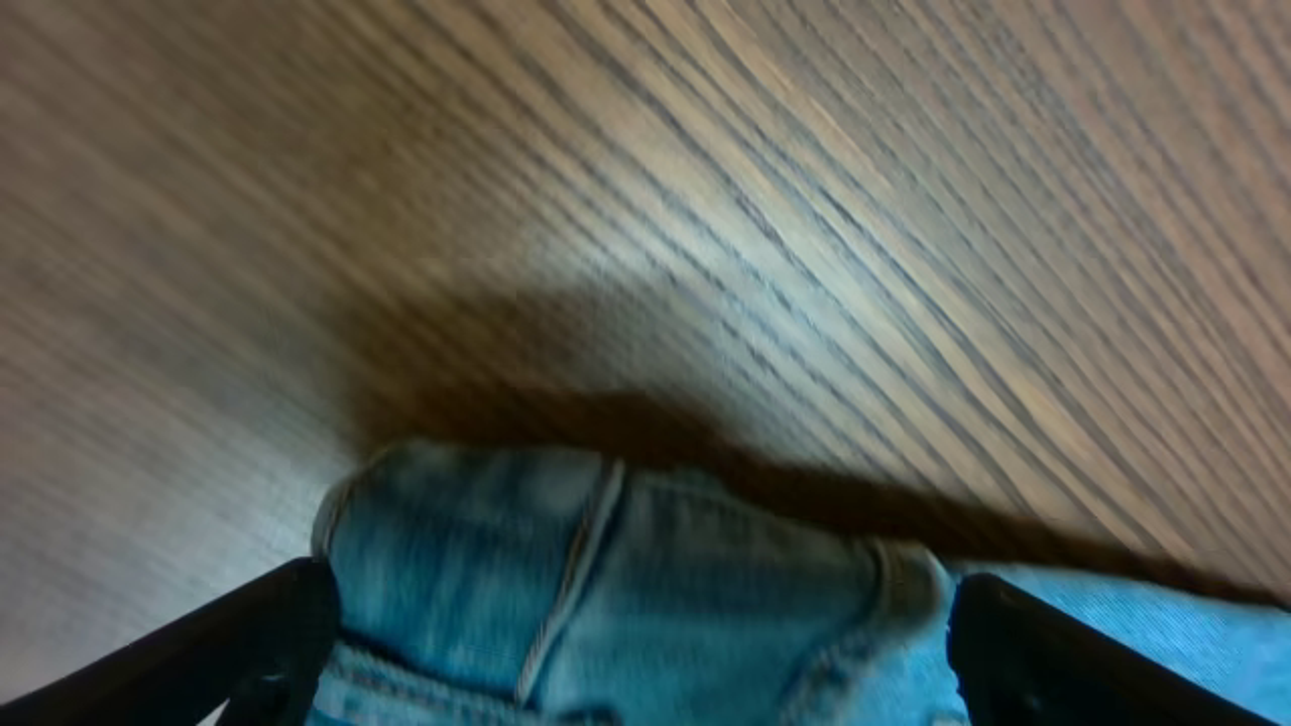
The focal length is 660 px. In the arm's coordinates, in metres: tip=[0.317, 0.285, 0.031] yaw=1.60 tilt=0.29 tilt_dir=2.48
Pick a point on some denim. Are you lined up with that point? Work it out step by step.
Denim: at (575, 591)
Spot straight below the gripper: (615, 516)
Offset right in the picture ~ -0.007 m
Offset up in the picture ~ -0.013 m
Picture right, in the arm's axes = (cos(yaw), sin(yaw)) = (cos(1.60), sin(1.60)) = (-0.029, 1.000)
Picture up, in the arm's axes = (-sin(yaw), cos(yaw)) = (-1.000, -0.029)
Move = offset right * picture right + offset up * picture up = -0.007 * (-0.029, 1.000) + (-0.013) * (-1.000, -0.029) = (0.013, -0.007) m
New position = tip + move = (0.317, 0.285) + (0.013, -0.007) = (0.330, 0.278) m
Distance to move = sqrt(0.013**2 + (-0.007)**2) = 0.015 m
Lined up (within 0.02 m)? 0.015 < 0.02, so yes
